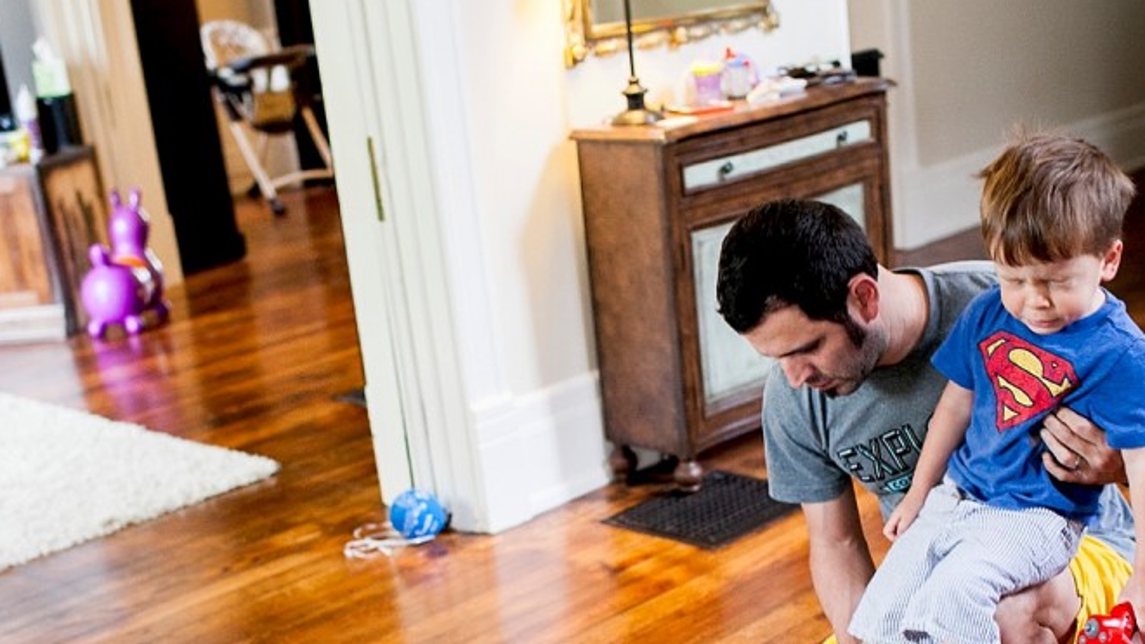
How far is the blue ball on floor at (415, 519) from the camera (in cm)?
378.5
